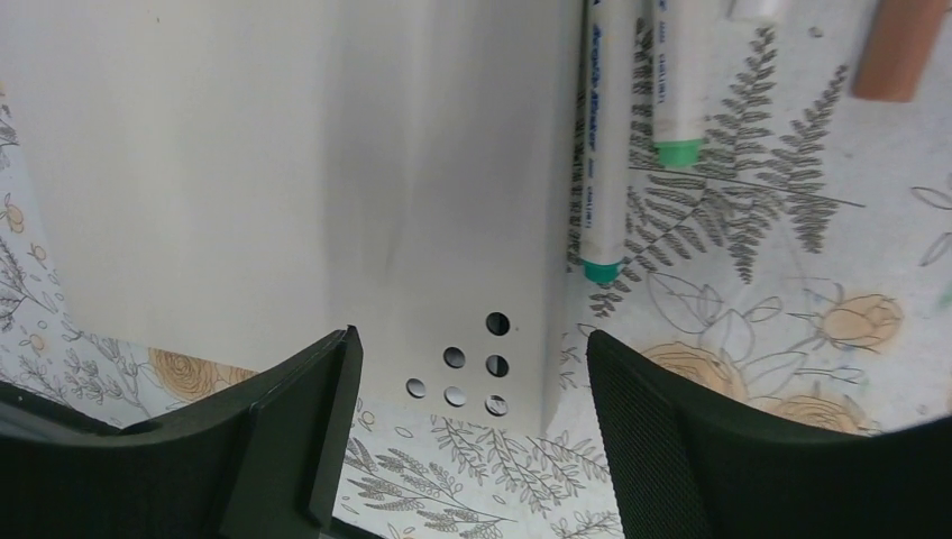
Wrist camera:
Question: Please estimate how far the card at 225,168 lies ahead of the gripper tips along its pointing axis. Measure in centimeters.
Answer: about 6.2cm

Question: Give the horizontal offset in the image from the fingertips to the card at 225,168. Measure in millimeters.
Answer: left by 92mm

